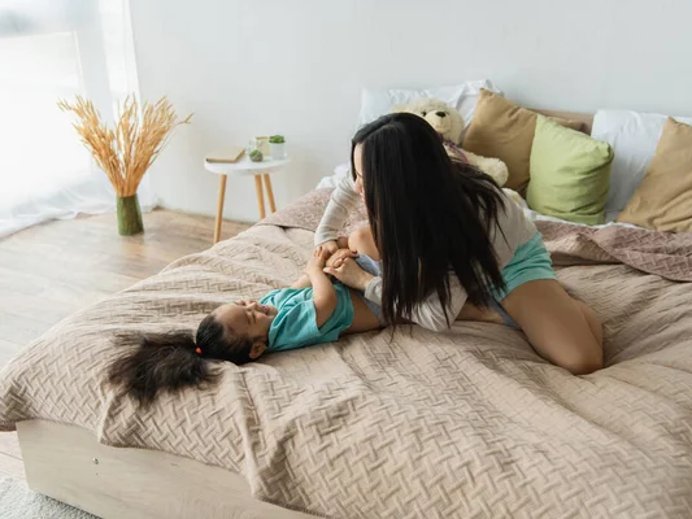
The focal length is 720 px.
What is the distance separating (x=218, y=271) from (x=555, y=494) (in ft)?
3.94

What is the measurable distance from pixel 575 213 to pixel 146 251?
191 cm

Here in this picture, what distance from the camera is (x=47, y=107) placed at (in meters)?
3.62

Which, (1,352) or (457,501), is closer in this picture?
(457,501)

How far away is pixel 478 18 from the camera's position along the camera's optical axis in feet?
9.19

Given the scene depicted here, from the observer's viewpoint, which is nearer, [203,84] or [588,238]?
[588,238]

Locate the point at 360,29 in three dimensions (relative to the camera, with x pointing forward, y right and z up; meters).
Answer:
(3.03, 0.06, 0.97)

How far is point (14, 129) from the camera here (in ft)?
11.5

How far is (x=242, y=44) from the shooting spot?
10.8ft

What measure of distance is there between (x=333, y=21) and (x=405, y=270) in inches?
73.8

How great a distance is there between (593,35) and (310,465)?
6.67ft

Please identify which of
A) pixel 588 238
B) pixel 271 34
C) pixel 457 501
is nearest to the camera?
pixel 457 501

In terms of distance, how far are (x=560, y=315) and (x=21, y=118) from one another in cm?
290

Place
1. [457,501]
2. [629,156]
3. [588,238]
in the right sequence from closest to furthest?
[457,501] → [588,238] → [629,156]

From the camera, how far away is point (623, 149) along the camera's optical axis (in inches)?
99.8

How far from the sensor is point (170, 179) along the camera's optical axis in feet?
12.3

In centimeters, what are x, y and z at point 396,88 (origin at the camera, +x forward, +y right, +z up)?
(305, 21, 72)

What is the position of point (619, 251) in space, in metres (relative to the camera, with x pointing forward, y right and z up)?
(2.12, 0.81, 0.02)

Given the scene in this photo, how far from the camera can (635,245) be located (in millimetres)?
2188

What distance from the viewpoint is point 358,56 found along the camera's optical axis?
10.1 ft

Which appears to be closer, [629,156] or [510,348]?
[510,348]

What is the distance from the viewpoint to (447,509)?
1.24m

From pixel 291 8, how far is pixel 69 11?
120 cm
